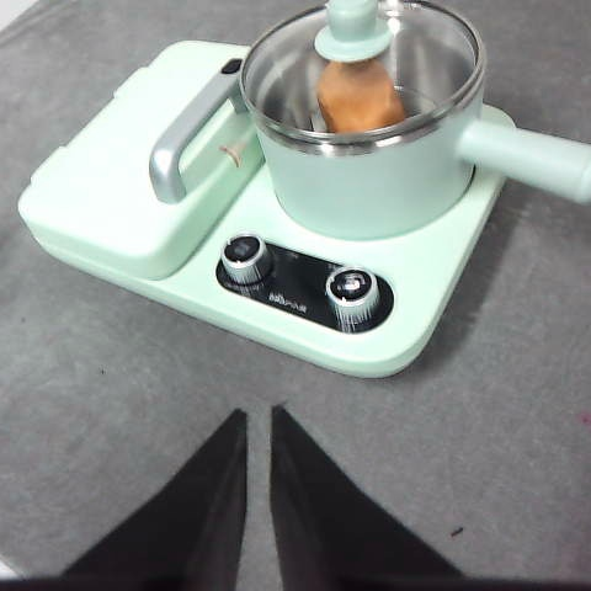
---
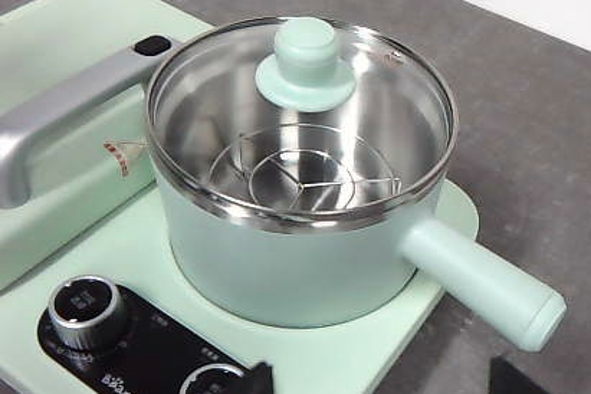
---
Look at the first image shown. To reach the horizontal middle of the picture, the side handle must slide left.
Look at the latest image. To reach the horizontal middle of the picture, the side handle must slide left.
